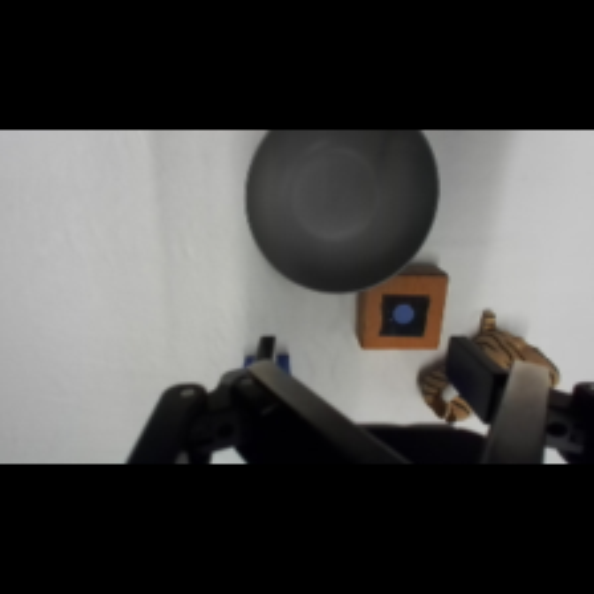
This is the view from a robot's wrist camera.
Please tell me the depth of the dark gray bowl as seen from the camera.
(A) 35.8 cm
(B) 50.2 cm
A
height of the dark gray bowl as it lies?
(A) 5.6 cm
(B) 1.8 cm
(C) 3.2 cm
A
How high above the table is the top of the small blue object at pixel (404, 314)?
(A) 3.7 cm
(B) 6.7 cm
A
